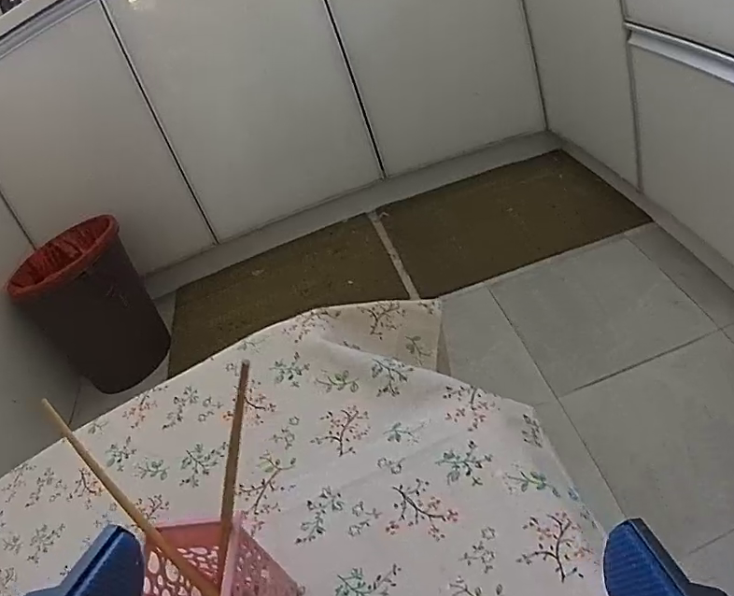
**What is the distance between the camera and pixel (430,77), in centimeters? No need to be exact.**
approx. 118 centimeters

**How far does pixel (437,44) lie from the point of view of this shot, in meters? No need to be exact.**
approx. 1.14 meters

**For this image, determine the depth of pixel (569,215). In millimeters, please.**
approx. 1128 millimeters

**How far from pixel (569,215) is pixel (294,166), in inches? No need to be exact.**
approx. 23 inches

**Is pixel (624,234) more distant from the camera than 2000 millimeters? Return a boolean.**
false

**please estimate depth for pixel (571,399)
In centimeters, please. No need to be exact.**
approx. 77 centimeters

